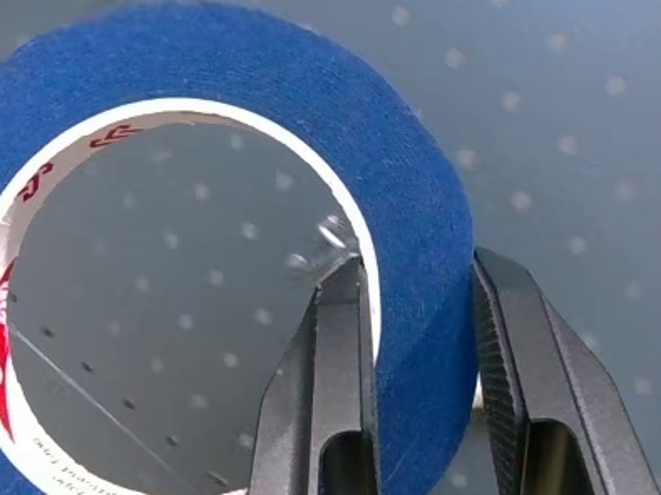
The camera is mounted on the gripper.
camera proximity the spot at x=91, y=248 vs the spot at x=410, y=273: The spot at x=410, y=273
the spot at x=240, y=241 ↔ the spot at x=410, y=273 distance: 18.9 centimeters
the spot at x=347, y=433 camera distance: 8.4 centimeters
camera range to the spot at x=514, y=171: 27.1 centimeters
